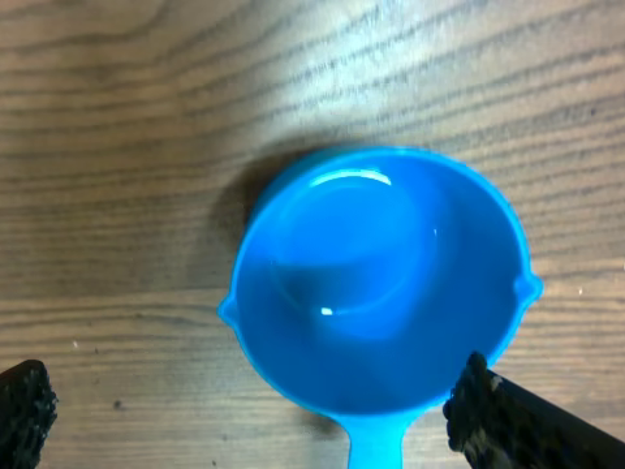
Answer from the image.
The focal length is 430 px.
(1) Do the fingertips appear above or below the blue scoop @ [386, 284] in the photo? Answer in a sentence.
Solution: In the photo, the fingertips are below the blue scoop @ [386, 284].
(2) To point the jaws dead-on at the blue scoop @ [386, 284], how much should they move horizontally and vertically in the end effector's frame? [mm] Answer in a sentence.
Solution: Go 52 millimeters right and 21 millimeters down.
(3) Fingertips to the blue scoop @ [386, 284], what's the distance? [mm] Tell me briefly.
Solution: 93 millimeters from the fingertips.
